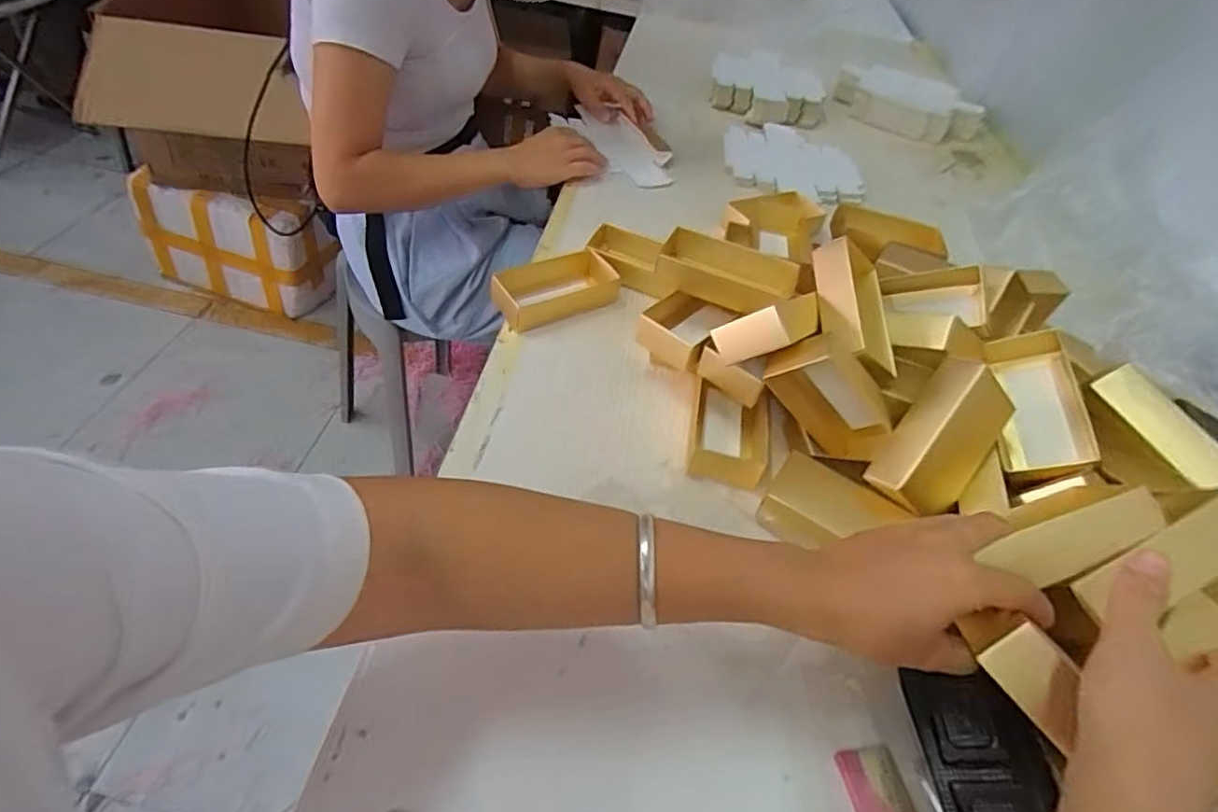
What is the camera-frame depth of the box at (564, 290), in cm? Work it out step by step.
Opposite edges: (496, 306), (615, 268)
Real size across the line of sight: about 12.4 cm
Apparent size = sqrt((615 - 496)^2 + (306 - 268)^2) = 125 px
Focal length: about 630 px
Distance = focal length * real size / apparent size = 630 * 12.4 / 125 = 62.5 cm
